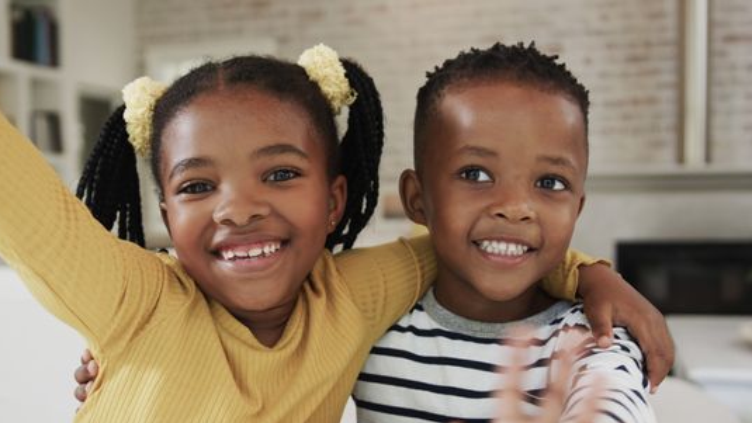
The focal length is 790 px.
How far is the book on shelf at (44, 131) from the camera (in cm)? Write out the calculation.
Opposite edges: (47, 110), (47, 152)
True size: about 27.2 cm
Size in pixels = 152 - 110 = 42 px
Depth = focal length * true size / size in pixels = 790 * 27.2 / 42 = 511.6 cm
